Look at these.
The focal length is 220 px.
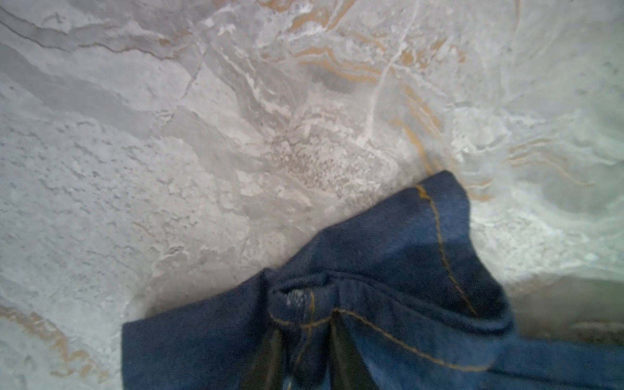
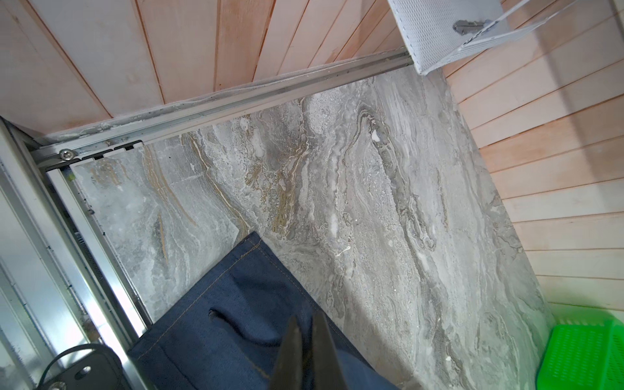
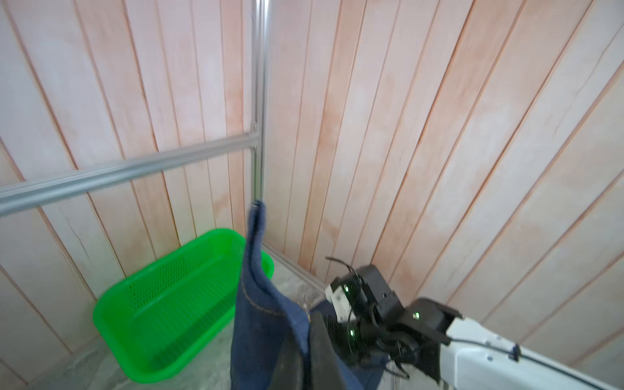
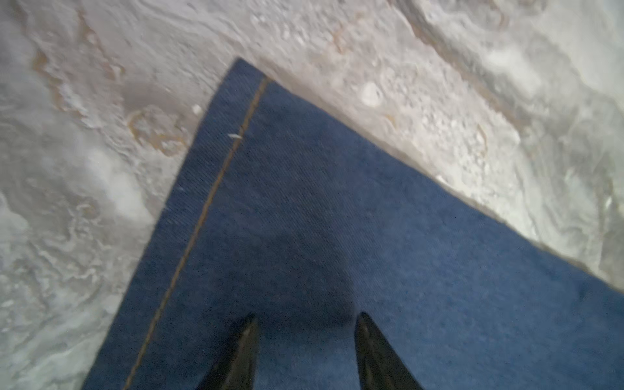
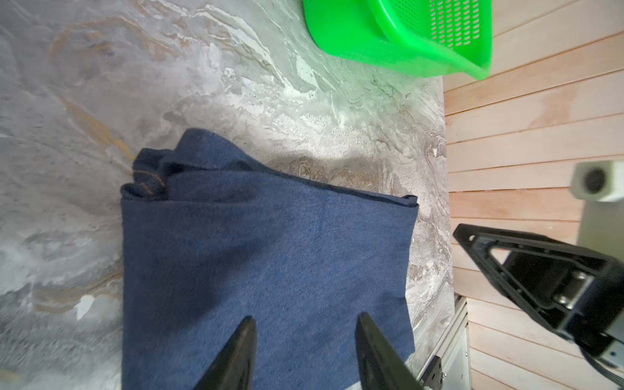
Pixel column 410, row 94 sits 39.1 centimeters from the camera.
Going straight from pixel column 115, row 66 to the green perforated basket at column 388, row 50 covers 24.0 centimeters.
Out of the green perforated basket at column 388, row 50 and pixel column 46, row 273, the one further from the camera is the green perforated basket at column 388, row 50.
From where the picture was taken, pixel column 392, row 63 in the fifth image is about 28.4 centimeters away.
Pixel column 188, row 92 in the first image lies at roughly 9.0 centimeters from the camera.
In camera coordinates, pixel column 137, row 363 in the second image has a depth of 21.6 centimeters.
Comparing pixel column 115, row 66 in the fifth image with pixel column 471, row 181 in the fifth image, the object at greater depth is pixel column 471, row 181 in the fifth image.
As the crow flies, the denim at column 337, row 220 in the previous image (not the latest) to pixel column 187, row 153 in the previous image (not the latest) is 7.0 centimeters.
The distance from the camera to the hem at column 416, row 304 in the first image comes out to 8.9 centimeters.
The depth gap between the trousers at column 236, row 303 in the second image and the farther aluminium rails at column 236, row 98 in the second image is 8.8 centimeters.
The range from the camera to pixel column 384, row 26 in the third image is 43.4 centimeters.
